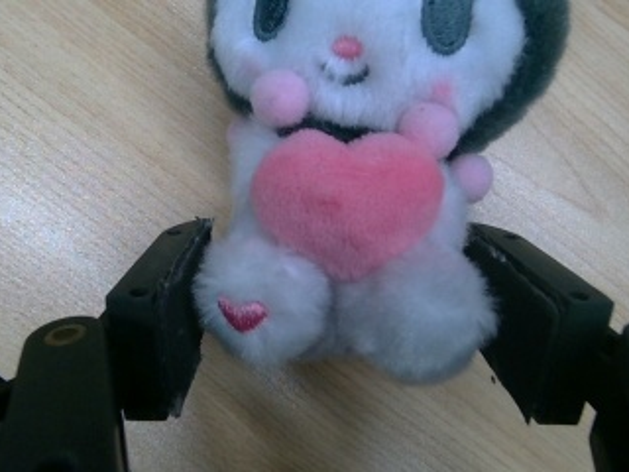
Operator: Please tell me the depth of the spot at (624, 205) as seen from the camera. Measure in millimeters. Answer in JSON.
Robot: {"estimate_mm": 127}
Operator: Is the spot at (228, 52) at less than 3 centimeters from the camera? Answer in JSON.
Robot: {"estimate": false}
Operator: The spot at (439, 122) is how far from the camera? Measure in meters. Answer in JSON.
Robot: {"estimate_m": 0.072}
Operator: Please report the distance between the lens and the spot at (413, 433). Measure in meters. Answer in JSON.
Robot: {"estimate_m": 0.119}
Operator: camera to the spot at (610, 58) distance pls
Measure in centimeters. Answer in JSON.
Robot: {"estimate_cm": 12.8}
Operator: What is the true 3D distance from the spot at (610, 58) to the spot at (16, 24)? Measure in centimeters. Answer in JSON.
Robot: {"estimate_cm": 16.7}
